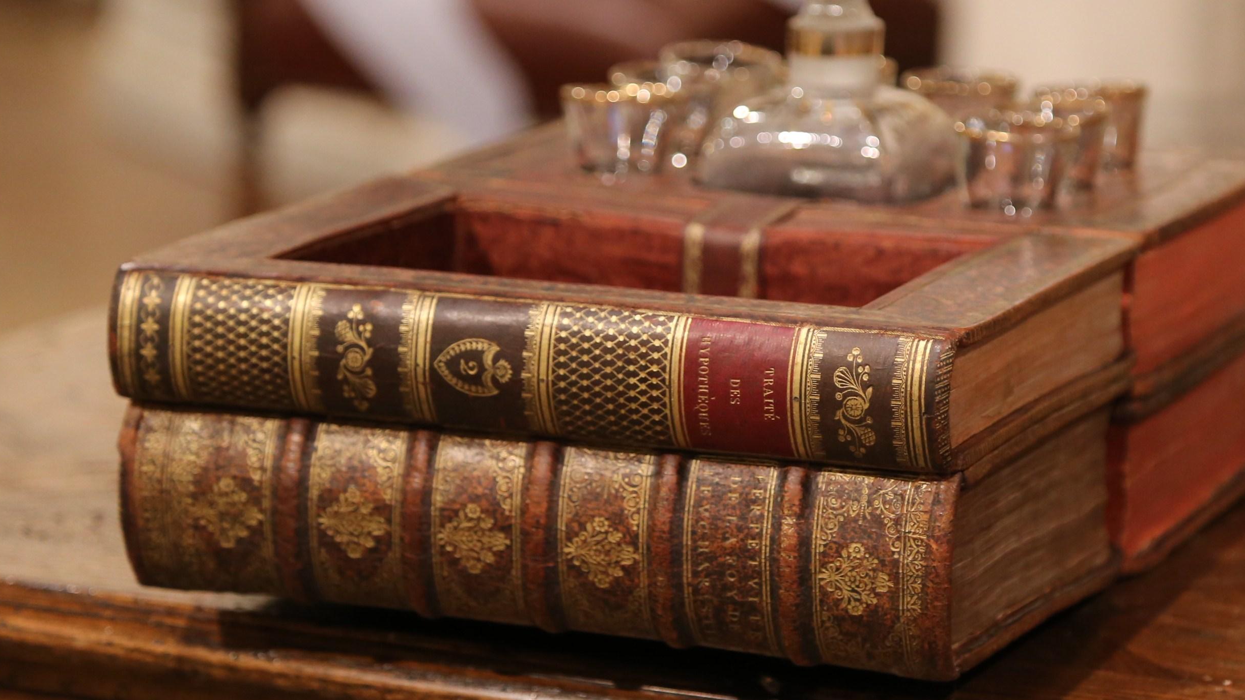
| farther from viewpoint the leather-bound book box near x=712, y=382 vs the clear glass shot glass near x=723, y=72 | the clear glass shot glass |
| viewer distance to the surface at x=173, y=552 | 107.9 cm |
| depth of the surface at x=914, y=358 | 98.4 cm |
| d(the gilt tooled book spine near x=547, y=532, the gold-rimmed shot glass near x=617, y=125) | 24.9 cm |
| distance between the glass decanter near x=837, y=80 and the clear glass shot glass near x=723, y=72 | 11.2 cm |
